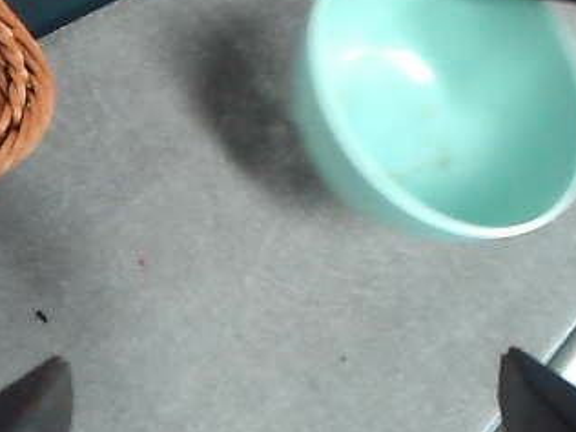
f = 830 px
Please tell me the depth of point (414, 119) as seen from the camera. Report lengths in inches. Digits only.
14.5

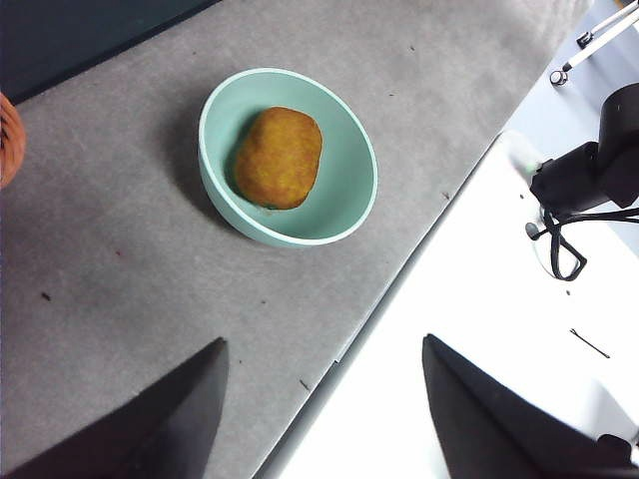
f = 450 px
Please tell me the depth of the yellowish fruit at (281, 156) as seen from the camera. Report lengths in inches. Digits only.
11.3

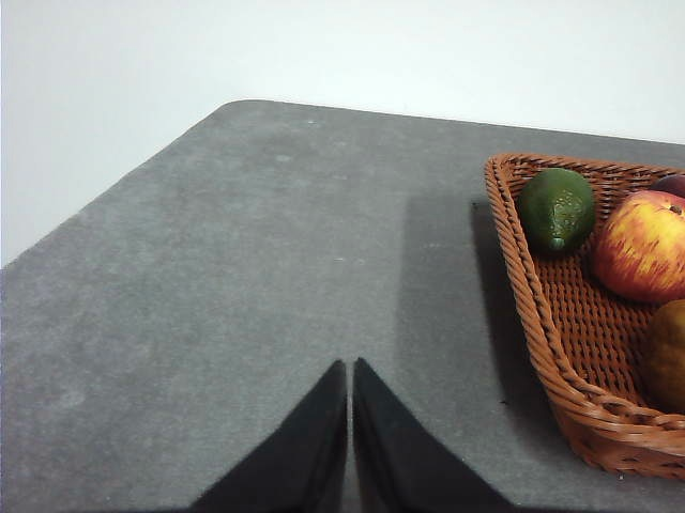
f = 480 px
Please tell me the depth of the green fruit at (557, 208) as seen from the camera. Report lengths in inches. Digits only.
14.0

